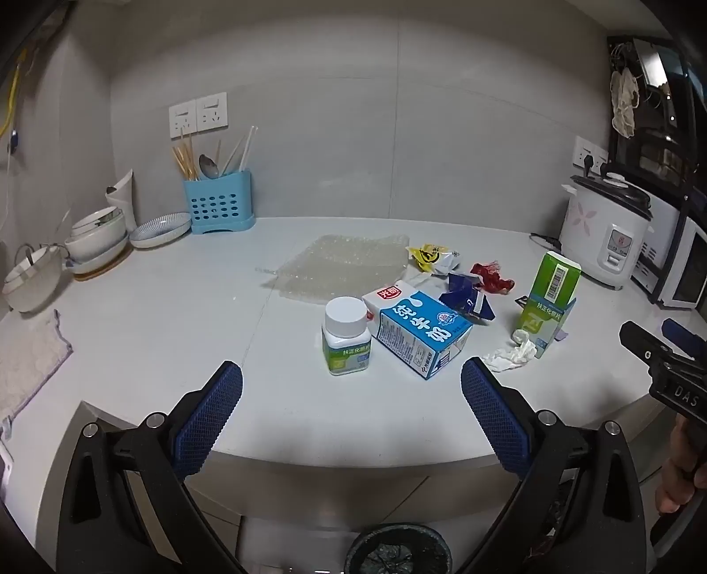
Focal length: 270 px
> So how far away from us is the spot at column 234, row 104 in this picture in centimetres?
About 46.8 cm.
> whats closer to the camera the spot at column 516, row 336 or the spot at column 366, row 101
The spot at column 516, row 336.
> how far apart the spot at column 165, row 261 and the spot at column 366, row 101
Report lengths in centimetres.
About 53.1 cm.
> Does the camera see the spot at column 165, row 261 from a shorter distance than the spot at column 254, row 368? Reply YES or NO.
NO.
